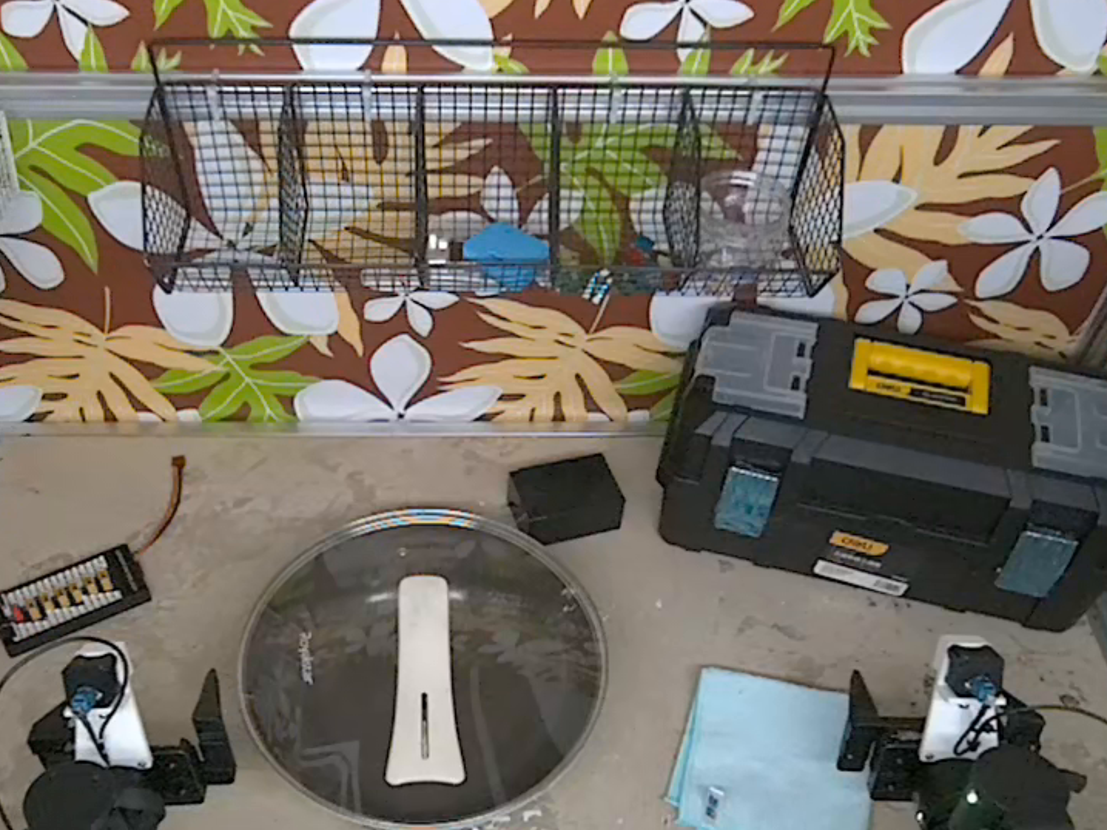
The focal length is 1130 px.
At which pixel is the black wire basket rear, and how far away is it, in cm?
(426, 164), 98.6 cm
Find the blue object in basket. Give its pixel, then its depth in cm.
(509, 255), 96.4 cm
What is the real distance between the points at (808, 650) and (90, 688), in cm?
65.7
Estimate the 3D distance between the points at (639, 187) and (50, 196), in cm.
54.2
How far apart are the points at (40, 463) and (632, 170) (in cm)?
69.9
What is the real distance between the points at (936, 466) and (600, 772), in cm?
39.1
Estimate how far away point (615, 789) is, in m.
0.964
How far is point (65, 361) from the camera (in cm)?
120.8
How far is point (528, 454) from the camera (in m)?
1.221
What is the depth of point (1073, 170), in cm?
102.9
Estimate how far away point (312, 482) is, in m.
1.193
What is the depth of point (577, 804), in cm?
95.3
